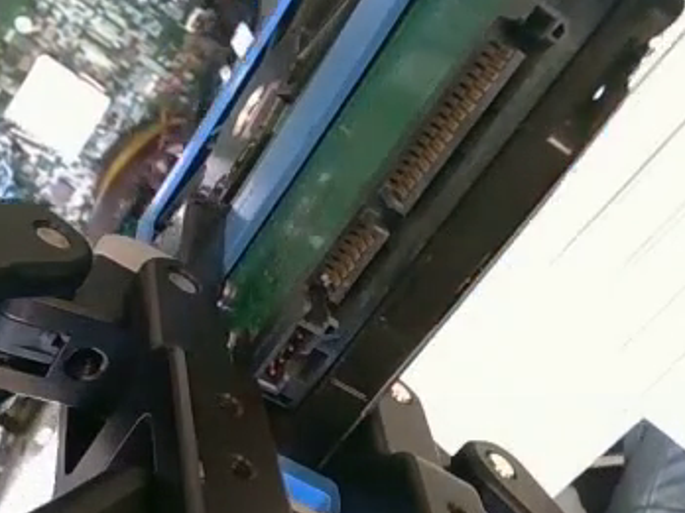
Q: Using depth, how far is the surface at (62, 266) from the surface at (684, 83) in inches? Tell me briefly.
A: They're about 19.1 inches apart.
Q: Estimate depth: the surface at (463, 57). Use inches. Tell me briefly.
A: About 4.3 inches from the camera.
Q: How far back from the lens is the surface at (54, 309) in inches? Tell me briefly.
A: Looks like 3.9 inches.
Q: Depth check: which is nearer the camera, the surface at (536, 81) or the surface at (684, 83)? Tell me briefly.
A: Should be the surface at (536, 81).
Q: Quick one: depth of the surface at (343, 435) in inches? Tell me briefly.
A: Roughly 4.7 inches.
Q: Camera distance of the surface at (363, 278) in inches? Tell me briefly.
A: 4.5 inches, roughly.
